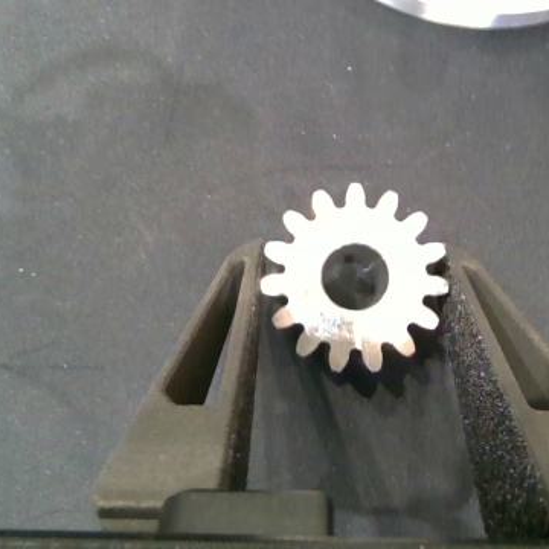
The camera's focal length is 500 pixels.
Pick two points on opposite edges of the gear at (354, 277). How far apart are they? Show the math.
True size ≈ 4.1 cm
Endpoints: (263, 277), (443, 277)
Size in pixels = 443 − 263 = 180 px
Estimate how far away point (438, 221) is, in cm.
13.9
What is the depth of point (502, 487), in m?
0.081
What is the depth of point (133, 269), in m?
0.136
